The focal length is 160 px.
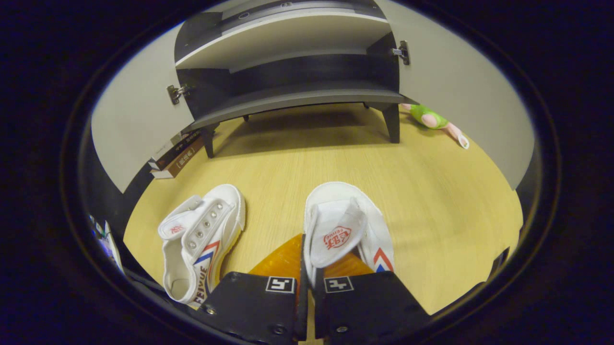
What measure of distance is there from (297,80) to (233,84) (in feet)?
0.780

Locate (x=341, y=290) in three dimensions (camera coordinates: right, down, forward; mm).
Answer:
(16, 64, 54)

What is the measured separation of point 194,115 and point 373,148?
16.57 inches

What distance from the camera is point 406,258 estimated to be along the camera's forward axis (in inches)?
5.11

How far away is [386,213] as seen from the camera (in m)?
0.182

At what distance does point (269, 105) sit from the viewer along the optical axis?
0.238 metres

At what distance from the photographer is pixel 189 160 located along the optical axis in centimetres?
38.2

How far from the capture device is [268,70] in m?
0.407

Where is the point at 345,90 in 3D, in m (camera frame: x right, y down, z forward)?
(0.067, -0.180, 0.238)

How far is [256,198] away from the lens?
0.778 ft

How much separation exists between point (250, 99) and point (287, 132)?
142 mm

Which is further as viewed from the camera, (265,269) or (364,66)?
(364,66)

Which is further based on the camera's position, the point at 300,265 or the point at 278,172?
the point at 278,172

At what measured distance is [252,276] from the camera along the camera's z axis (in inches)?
2.49

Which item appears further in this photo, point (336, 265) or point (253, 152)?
point (253, 152)

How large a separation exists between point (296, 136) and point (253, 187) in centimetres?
18.4

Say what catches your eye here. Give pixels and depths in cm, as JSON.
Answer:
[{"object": "wooden floor", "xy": [431, 191], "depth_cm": 19.0}, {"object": "green plush toy", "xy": [431, 119], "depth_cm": 28.5}]

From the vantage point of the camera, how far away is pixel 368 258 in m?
0.097
